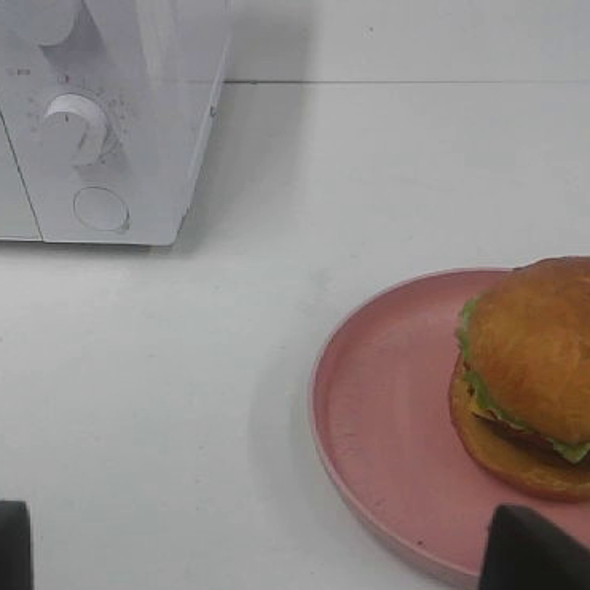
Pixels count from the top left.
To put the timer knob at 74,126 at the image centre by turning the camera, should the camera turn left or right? left
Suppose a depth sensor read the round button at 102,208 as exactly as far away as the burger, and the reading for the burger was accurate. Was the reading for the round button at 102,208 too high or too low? too low
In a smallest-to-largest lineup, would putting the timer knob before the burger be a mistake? no
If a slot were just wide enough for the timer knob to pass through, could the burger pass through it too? no
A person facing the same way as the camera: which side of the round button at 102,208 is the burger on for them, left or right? right
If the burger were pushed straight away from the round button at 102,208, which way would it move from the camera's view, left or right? right
